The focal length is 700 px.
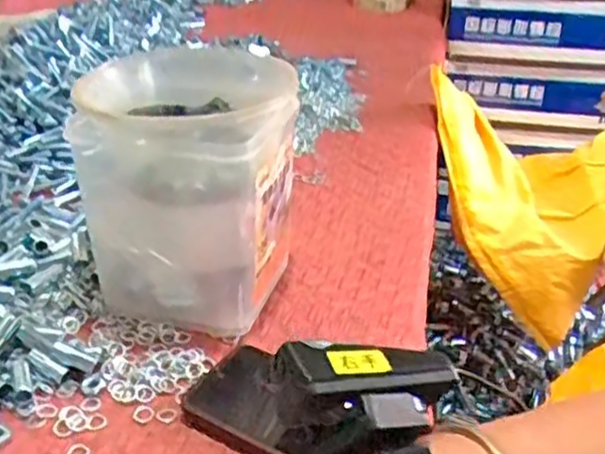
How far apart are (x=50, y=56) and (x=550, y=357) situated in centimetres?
83.6

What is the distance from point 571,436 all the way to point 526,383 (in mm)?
826

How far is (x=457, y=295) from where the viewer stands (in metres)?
1.17

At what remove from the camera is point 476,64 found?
1.41 meters

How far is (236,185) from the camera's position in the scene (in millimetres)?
513

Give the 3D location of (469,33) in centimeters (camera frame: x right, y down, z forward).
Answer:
(32.0, -37.2, 133.3)

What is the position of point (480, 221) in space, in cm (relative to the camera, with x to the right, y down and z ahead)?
(23.7, -0.7, 92.5)

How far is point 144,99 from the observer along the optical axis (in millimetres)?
565

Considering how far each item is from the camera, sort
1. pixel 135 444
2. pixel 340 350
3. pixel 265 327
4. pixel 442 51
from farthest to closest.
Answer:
1. pixel 442 51
2. pixel 265 327
3. pixel 135 444
4. pixel 340 350

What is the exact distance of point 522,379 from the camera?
1066 mm

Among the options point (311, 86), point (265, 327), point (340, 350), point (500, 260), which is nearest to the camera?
point (340, 350)

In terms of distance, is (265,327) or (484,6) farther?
(484,6)

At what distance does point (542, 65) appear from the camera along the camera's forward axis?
1418 millimetres

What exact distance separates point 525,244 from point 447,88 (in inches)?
9.30

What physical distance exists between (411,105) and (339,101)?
0.348 feet

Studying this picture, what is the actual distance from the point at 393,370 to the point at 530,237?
0.71 meters

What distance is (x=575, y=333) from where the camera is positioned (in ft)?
3.74

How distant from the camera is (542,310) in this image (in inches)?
36.25

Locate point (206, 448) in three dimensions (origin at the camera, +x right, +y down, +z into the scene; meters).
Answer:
(-0.063, 0.147, 0.461)

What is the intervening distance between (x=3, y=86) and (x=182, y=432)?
574 mm

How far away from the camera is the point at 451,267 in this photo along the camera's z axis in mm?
1292

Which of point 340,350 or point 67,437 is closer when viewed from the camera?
point 340,350

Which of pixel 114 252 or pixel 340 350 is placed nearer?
pixel 340 350
